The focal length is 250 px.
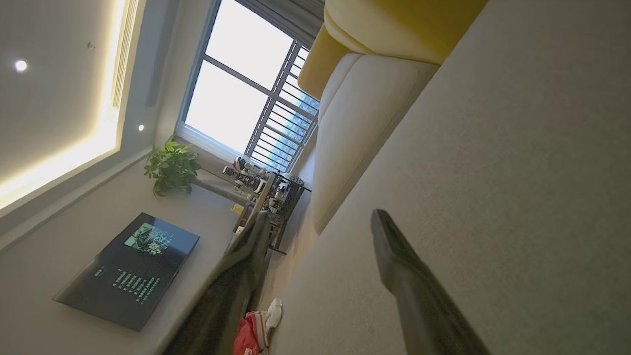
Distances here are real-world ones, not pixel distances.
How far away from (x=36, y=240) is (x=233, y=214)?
183.4cm

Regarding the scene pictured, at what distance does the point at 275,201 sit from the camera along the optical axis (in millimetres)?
2981

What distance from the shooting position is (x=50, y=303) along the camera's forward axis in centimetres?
184.8

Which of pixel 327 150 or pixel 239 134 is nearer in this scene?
pixel 327 150

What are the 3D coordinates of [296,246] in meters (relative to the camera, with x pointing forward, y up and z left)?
(2.167, -0.584, 0.158)

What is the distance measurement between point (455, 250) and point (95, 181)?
146.03 inches

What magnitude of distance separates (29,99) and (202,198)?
6.153ft

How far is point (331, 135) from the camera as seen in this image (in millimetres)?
977

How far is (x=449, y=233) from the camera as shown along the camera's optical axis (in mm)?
197

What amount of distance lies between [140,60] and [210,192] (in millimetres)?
1745

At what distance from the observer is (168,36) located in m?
2.945

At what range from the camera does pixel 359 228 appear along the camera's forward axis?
351mm

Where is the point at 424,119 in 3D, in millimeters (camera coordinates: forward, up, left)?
(320, 72, -137)

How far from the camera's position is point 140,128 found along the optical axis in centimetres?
335.3

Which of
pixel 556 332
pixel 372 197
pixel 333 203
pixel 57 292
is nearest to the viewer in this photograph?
pixel 556 332

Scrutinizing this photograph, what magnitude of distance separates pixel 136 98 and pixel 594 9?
375.3cm

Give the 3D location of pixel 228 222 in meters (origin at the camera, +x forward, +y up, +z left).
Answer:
(3.229, -0.573, 1.092)

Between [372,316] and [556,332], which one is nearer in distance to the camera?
[556,332]

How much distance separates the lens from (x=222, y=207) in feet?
11.084

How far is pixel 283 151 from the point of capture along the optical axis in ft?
12.561

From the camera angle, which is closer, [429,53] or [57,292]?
[429,53]

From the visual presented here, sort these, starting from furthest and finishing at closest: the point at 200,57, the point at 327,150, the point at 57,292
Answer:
1. the point at 200,57
2. the point at 57,292
3. the point at 327,150

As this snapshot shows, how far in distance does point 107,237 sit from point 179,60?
226.2 centimetres
